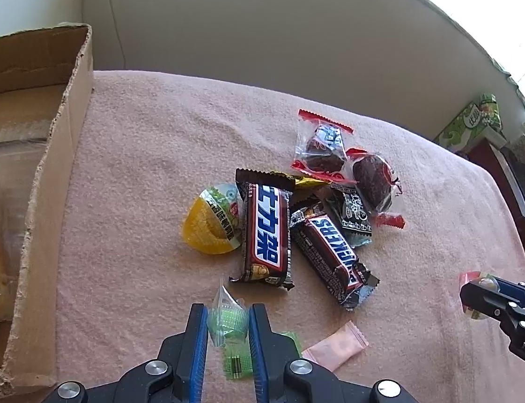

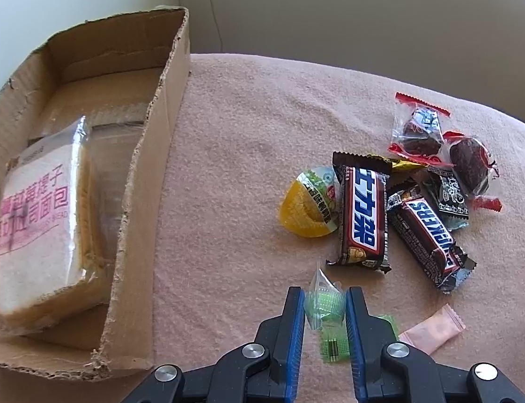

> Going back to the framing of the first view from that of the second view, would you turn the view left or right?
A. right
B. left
A
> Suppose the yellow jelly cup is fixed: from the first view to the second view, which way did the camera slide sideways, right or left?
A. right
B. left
B
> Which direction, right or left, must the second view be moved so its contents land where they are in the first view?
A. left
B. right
A
